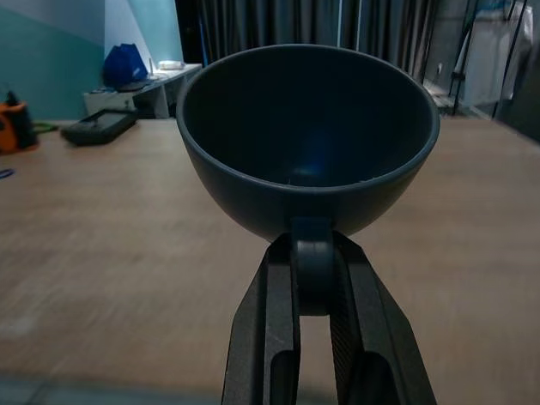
Prompt: Point to a bowl.
Response: <307, 134>

Prompt: Is the spot at pixel <51, 349> farther from the camera than the spot at pixel <427, 124>, or is it the other way around?
Response: the spot at pixel <51, 349>

